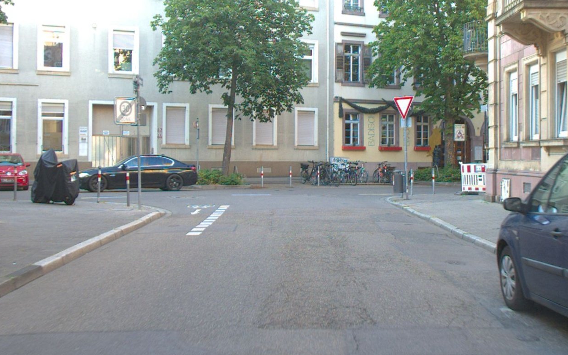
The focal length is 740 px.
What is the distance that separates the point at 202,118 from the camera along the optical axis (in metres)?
39.9

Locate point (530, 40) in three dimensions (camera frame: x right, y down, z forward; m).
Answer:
(5.63, -2.97, 16.48)

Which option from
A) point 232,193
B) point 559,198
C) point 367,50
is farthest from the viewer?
point 367,50

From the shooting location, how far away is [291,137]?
4182 centimetres

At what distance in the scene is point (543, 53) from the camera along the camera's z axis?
16.5 metres

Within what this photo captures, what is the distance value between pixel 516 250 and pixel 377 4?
3377 centimetres

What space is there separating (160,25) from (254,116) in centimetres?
735

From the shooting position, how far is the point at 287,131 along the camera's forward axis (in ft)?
137

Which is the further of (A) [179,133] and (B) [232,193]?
(A) [179,133]

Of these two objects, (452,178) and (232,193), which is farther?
(452,178)

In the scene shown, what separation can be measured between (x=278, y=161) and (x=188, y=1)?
1187 cm

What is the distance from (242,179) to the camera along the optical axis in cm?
3442

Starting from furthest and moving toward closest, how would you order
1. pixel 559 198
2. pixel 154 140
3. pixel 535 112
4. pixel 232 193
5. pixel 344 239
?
pixel 154 140 > pixel 232 193 > pixel 535 112 > pixel 344 239 > pixel 559 198

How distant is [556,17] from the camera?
48.4 ft

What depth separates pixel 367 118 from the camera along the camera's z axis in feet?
143

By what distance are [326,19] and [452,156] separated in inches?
420

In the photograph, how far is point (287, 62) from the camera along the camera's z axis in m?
33.4

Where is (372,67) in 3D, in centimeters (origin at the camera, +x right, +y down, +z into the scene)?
(485, -575, 3989)

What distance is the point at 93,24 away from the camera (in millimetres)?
37657

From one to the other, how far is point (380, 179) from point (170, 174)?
13305 millimetres

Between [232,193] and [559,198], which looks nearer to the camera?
[559,198]

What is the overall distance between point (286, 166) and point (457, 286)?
1314 inches

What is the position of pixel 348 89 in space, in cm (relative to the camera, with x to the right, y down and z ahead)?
(379, -494, 4309)
